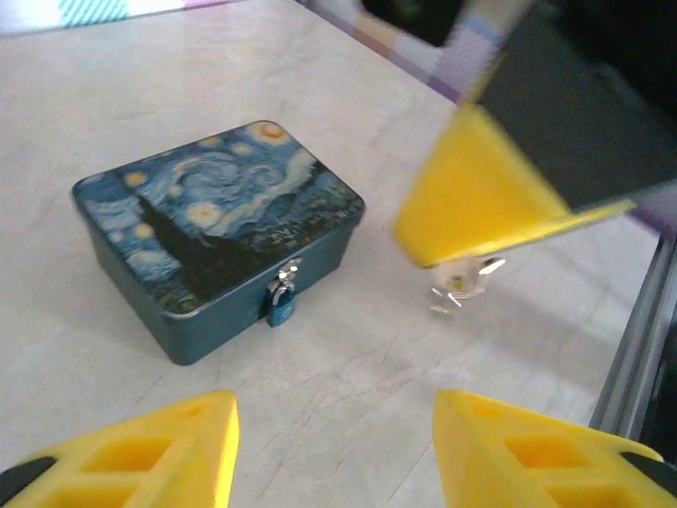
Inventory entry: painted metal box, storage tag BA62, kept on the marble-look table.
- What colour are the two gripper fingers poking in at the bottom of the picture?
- Bright yellow
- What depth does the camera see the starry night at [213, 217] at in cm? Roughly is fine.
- 28 cm.
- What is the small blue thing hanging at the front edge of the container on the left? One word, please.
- Padlock
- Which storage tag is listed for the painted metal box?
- BA62
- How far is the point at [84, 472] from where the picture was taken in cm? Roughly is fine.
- 6 cm.
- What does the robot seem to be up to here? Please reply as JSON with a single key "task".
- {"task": "unlocking a small locked box"}
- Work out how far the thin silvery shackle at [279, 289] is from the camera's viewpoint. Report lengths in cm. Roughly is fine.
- 30 cm.
